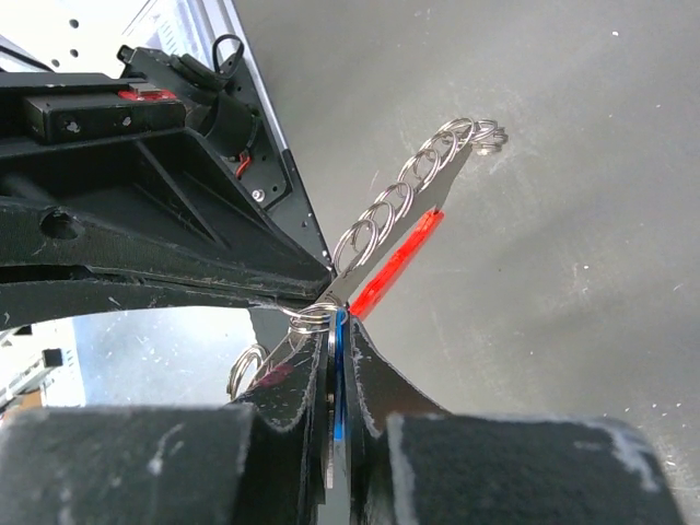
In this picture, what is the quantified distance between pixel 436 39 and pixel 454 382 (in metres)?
0.296

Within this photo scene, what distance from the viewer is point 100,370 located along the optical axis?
606 mm

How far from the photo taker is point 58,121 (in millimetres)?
123

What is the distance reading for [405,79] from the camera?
0.391 m

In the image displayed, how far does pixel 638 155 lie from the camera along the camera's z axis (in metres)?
0.291

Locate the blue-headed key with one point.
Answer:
[339,406]

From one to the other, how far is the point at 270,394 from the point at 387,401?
0.88 inches

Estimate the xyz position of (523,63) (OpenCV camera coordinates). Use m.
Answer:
(0.137, -0.160, 0.336)

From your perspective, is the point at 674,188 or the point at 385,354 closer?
the point at 674,188

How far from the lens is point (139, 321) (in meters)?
0.566

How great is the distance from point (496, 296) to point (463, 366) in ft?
0.203

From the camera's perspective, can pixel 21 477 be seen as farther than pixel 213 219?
No

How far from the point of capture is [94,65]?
35.9cm

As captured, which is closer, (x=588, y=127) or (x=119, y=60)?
(x=588, y=127)

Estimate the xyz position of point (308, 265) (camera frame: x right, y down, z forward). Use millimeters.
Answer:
(-14, 0, 151)

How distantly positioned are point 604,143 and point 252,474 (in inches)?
13.59

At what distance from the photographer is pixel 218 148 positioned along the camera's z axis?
1.482 ft

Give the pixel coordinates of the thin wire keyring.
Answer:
[311,318]

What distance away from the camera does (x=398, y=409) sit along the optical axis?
2.98 inches
